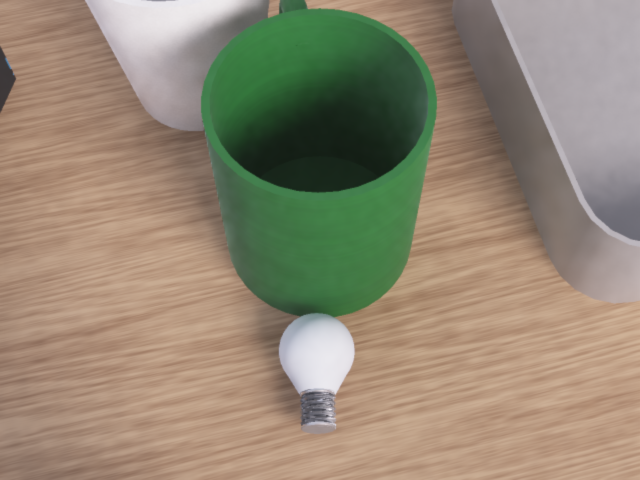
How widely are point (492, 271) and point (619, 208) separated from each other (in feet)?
0.216

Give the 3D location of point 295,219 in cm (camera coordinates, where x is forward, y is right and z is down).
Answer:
(30.4, -0.8, -0.7)

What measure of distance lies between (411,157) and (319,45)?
71 mm

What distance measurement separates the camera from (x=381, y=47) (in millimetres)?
332

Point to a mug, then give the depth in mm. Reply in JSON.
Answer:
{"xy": [319, 136], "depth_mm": 398}

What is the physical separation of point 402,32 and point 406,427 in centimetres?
20.2

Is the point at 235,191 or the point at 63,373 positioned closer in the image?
the point at 235,191

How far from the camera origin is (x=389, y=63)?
33.6 cm

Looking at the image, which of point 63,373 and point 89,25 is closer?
point 63,373

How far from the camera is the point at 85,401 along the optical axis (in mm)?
362

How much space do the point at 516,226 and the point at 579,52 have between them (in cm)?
10.4

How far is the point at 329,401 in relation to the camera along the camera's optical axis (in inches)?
13.47

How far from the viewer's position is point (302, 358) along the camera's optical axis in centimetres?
34.2

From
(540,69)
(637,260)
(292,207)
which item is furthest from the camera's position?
(540,69)

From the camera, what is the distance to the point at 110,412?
360 mm

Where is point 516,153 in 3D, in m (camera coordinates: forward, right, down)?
(0.405, 0.088, -0.039)

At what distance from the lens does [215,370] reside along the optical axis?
368 mm

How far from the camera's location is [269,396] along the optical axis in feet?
1.191
